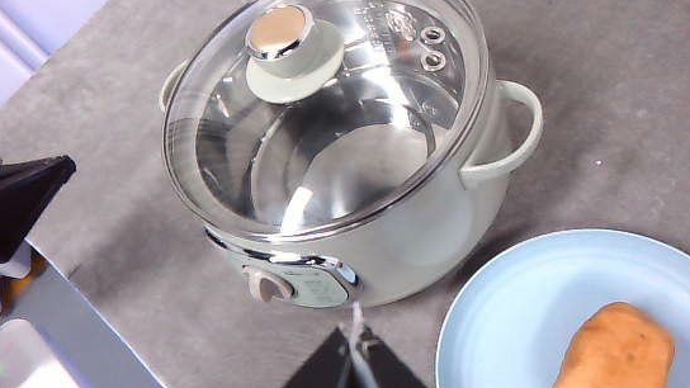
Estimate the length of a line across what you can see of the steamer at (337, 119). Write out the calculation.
Actual size ≈ 25.5 cm
Endpoints: (252, 1), (448, 272)
Size in the image = √((448 - 252)² + (272 - 1)²) = 334 px
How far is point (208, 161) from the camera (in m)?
0.44
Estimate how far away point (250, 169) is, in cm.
49.6
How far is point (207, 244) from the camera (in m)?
0.54
